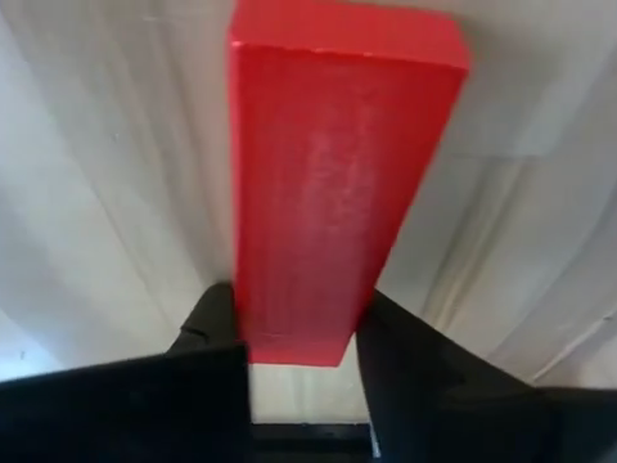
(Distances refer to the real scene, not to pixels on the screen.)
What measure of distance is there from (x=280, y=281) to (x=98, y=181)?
0.039 meters

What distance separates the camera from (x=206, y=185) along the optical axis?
7.6 cm

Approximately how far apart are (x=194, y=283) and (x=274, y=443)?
0.455ft

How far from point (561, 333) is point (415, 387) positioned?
7.6cm

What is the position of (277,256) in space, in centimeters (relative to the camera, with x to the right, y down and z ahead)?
(-0.6, 0.5, 7.8)

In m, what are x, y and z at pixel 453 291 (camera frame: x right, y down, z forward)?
(0.036, 0.015, 0.103)

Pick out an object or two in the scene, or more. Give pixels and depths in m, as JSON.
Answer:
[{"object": "red bar", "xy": [332, 180], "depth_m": 0.065}]

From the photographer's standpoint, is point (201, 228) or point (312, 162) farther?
point (201, 228)

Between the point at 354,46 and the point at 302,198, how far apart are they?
0.081 ft

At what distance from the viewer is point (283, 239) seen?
75mm

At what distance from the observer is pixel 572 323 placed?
0.117 meters

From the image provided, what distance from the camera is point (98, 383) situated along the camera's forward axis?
0.040 m

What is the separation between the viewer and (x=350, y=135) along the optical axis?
0.192 feet

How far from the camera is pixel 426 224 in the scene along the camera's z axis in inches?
3.33

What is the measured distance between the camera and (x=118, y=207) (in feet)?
0.260

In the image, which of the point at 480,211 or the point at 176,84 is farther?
the point at 480,211

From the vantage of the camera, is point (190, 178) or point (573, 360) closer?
point (190, 178)

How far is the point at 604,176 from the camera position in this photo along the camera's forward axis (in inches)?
2.96
